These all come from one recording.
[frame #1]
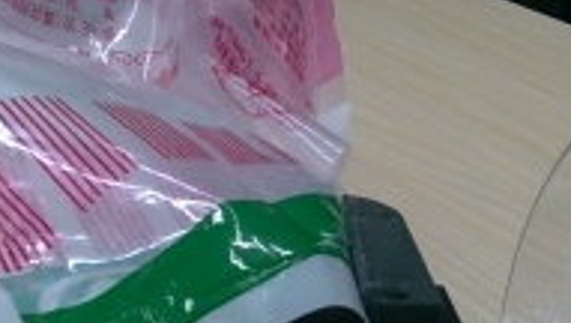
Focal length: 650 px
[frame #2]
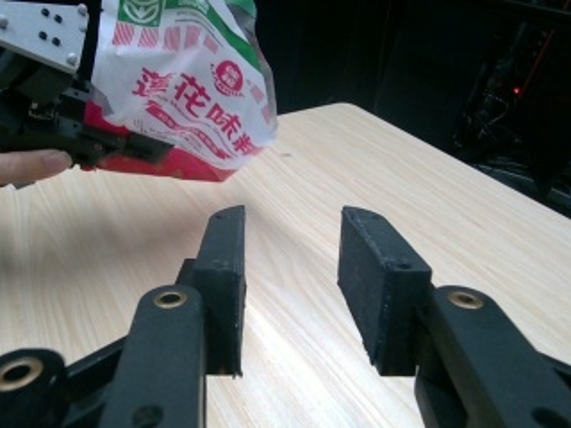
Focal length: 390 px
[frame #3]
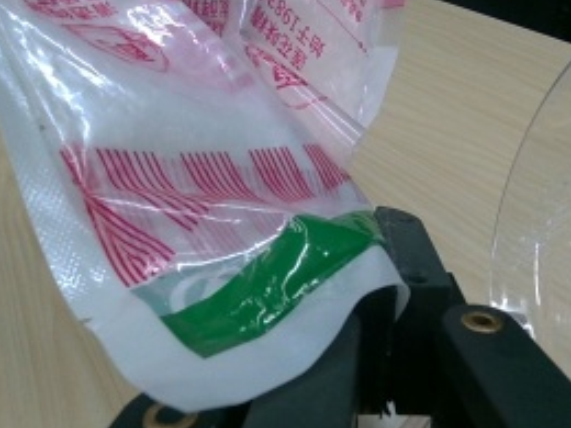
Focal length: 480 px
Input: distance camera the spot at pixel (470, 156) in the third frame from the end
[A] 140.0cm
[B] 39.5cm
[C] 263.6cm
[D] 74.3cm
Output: B
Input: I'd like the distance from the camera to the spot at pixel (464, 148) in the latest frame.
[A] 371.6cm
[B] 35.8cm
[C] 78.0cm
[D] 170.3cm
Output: B
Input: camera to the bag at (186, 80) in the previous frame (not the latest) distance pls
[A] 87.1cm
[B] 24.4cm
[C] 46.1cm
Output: B
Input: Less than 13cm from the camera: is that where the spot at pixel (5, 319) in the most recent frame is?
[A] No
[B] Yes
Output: A
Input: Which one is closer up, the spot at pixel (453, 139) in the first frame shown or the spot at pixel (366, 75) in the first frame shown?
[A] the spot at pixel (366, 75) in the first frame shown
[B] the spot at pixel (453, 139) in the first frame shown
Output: B
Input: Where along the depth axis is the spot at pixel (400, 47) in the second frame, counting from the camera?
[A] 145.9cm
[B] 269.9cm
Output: A
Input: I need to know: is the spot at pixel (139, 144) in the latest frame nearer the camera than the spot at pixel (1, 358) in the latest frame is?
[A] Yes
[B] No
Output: A
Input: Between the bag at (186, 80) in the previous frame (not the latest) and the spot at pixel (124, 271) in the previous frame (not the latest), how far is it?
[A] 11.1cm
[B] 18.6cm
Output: B
